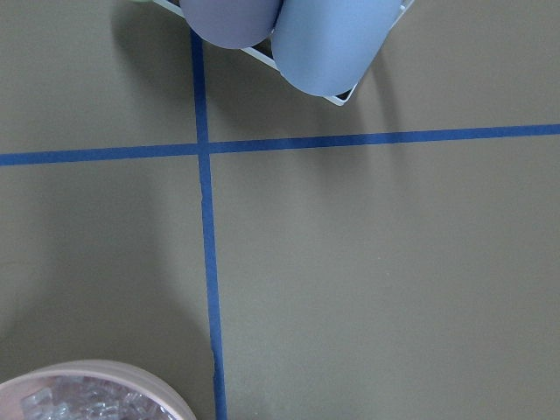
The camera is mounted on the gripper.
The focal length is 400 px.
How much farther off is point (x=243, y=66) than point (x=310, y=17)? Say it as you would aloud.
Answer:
five inches
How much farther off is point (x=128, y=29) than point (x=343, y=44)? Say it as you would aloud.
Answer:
four inches
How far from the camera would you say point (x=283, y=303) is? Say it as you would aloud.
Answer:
fifteen inches
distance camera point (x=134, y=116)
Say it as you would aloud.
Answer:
fourteen inches
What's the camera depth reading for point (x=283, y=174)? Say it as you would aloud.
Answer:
fifteen inches
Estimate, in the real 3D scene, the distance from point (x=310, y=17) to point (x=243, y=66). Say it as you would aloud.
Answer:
five inches
